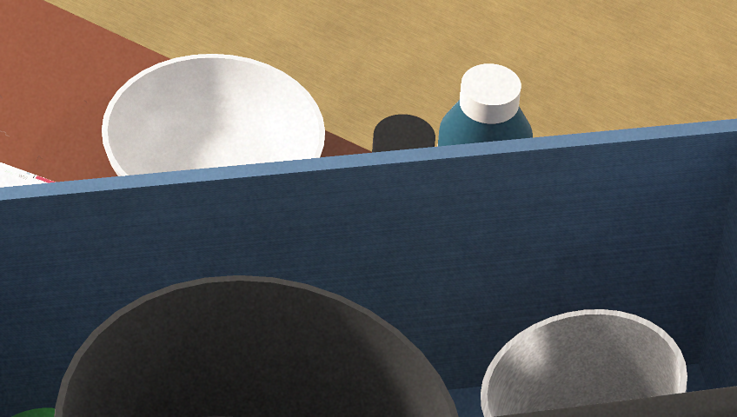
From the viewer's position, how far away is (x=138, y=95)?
5.671 feet

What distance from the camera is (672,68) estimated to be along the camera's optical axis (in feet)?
9.02

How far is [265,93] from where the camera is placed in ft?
5.71

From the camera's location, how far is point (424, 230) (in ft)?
5.04

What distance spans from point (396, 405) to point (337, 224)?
150mm

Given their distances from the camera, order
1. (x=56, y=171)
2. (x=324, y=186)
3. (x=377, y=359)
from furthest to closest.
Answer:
(x=56, y=171)
(x=324, y=186)
(x=377, y=359)

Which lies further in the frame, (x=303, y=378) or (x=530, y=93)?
(x=530, y=93)

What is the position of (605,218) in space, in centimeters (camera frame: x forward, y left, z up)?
(155.3, -11.4, -0.5)

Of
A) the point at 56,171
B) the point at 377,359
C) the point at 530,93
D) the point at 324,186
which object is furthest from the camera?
the point at 530,93

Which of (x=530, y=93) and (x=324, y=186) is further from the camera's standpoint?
(x=530, y=93)

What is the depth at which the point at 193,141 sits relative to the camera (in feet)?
5.70

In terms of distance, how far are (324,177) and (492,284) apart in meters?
0.12

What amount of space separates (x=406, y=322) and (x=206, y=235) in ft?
0.41

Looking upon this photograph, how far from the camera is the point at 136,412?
4.664ft

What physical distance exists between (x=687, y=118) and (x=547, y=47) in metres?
0.14

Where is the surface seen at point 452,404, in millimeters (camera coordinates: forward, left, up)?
(1354, -35, -82)

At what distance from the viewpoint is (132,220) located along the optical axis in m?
1.50

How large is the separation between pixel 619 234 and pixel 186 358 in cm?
25.7

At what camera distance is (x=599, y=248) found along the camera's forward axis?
5.144 ft

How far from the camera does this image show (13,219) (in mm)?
1480

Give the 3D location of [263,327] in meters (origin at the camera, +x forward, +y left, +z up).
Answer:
(1.404, 0.045, -0.052)

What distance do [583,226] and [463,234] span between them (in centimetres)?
5.9

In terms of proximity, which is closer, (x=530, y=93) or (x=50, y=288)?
(x=50, y=288)
